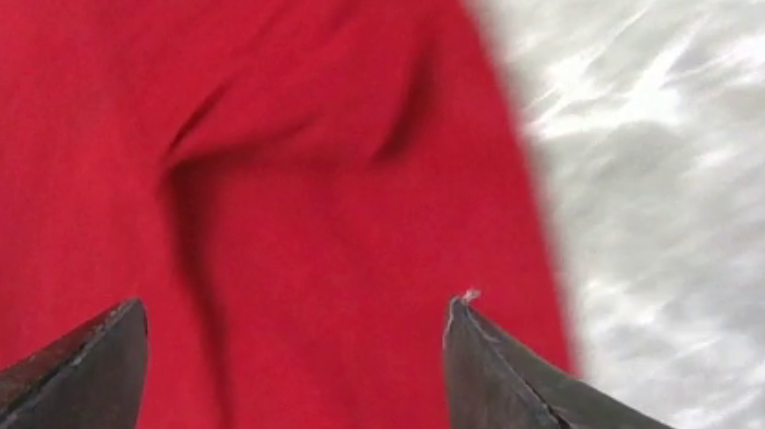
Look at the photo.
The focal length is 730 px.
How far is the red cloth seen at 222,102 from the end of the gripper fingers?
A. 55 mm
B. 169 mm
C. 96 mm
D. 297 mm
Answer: B. 169 mm
